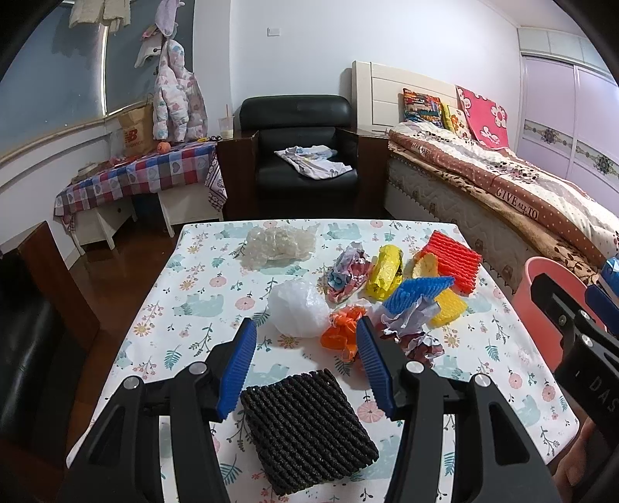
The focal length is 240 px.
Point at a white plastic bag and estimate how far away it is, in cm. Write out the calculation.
Location: (298, 308)
Opposite edges: (293, 279), (305, 337)
Size in the image = √((305 - 293)² + (337 - 279)²) = 59 px
Actual size ≈ 5.7 cm
Depth = focal length × actual size / size in the image = 240 × 5.7 / 59 = 23.2 cm
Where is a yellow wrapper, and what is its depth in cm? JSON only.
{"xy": [385, 271], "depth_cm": 28.5}
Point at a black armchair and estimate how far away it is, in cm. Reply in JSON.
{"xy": [296, 114], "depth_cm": 143.3}
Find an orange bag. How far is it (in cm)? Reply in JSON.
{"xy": [342, 333], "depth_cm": 20.4}
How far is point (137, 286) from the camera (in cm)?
100.5
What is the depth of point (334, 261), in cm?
34.0
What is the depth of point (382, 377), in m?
0.08
